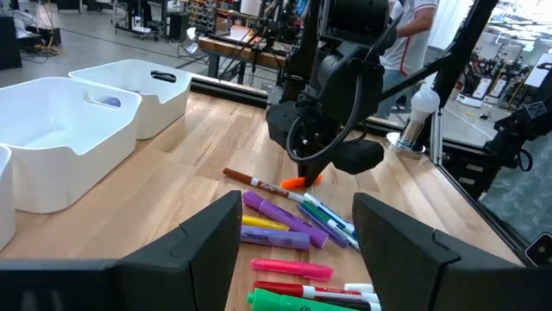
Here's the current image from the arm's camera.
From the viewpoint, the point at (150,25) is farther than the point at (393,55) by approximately 307.4 cm.
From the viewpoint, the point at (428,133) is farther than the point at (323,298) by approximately 43.2 cm.
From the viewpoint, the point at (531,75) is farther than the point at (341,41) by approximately 330.8 cm.
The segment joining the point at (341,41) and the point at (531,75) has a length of 473.6 cm.
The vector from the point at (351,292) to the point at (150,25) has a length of 570.1 cm.
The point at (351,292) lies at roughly 27.8 cm from the camera.
